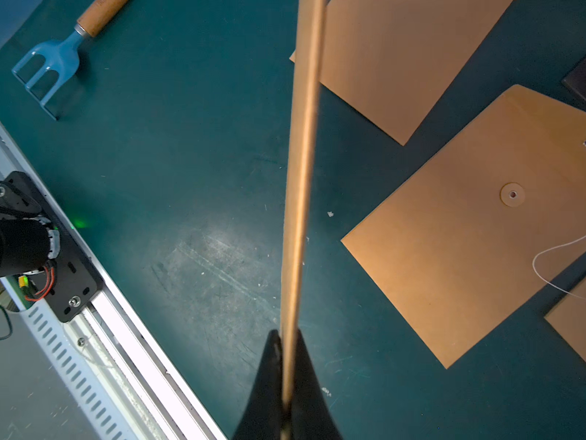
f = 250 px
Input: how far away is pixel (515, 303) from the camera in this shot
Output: 28.2 centimeters
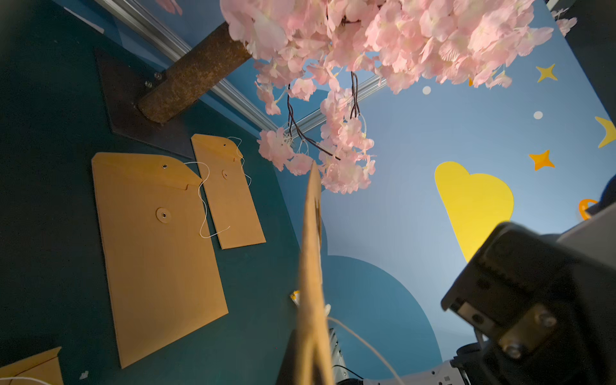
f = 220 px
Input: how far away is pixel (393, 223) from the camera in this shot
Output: 74.1 centimeters
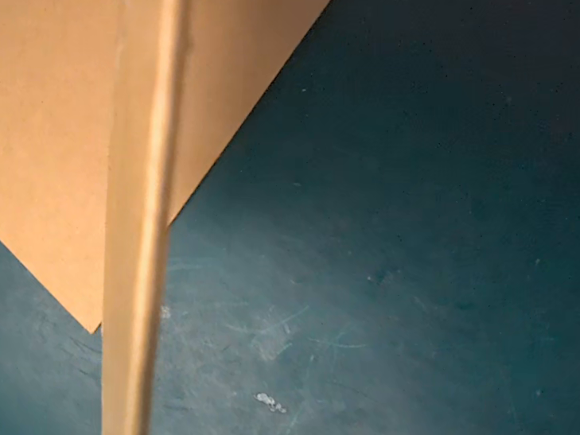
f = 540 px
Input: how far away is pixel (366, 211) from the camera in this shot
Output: 26.9 centimeters
